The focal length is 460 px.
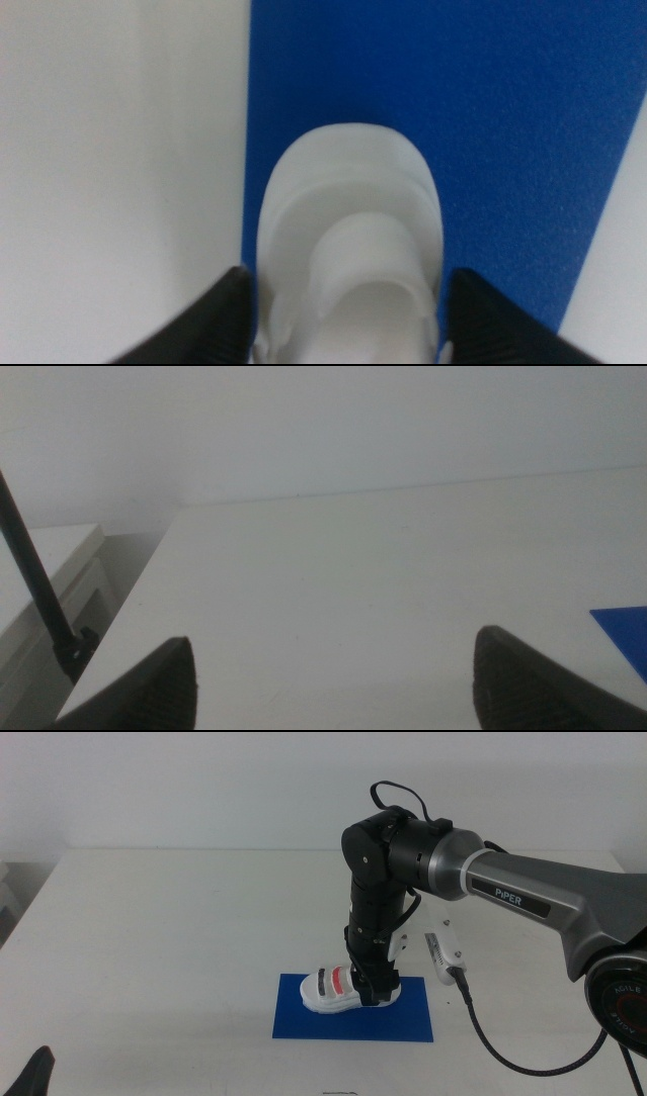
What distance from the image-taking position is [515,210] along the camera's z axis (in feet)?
0.42

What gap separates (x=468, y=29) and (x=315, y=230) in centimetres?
6.2

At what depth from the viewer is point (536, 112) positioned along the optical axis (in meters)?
0.12

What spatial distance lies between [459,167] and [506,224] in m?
0.02

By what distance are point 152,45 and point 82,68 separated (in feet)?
0.07

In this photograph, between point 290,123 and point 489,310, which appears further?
point 290,123

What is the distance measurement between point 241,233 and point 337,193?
35 millimetres

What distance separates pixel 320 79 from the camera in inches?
4.59

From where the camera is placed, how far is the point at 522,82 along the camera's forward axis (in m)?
0.12

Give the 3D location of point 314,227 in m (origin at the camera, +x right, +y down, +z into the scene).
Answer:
(-0.003, 0.012, 0.116)

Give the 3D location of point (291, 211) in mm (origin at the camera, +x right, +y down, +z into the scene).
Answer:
(-8, 8, 117)

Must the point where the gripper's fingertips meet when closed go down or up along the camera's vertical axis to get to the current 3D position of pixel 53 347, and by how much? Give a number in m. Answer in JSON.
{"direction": "down", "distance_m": 0.022}

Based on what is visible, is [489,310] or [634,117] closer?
[489,310]

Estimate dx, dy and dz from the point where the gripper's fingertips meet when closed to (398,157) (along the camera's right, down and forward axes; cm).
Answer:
(1.3, -3.8, 0.2)

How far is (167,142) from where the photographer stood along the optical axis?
0.12 meters

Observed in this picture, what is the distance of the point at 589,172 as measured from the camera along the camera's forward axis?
0.12 meters

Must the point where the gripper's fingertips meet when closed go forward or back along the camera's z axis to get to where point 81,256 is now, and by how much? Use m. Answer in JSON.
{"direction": "forward", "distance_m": 0.020}

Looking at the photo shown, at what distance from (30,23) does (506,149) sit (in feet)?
0.41

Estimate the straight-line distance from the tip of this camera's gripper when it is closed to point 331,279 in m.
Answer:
0.02

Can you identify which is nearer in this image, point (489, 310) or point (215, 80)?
point (489, 310)

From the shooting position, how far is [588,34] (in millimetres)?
109

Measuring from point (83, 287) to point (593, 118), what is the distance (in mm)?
153

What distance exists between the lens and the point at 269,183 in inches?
4.95

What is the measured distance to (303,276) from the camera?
4.53 inches

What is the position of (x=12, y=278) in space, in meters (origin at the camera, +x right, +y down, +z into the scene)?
(-0.096, 0.030, 0.142)
